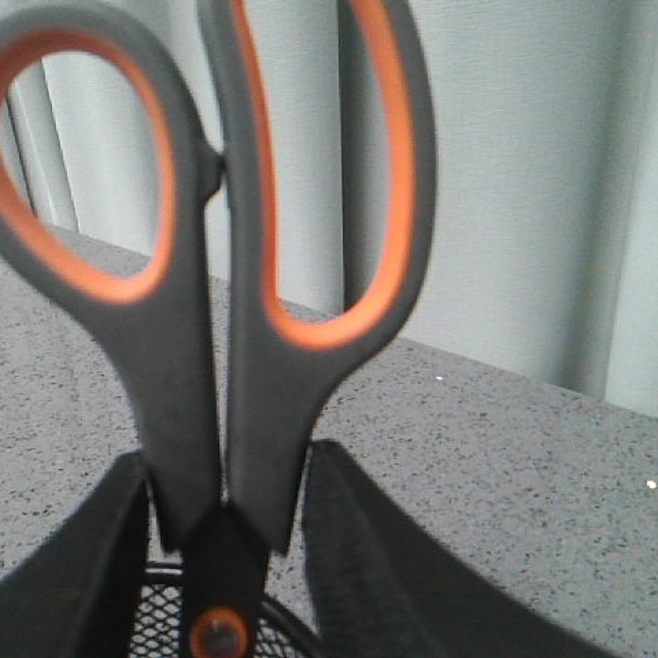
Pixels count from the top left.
Question: Please estimate the fingertips' distance from the scissors. Tell me briefly.
Answer: Measured from the fingertips, the scissors are 4.0 cm away.

Question: From the jaws, how far left or right is the orange pivot? Answer in a sentence.
Answer: The horizontal offset in the image from the tool tip to the orange pivot is 0.3 cm left.

Question: wrist camera: gripper needs up or down to point at the orange pivot? Answer in a sentence.
Answer: To aim directly at the orange pivot, the end effector must shift, in its own camera frame, down.

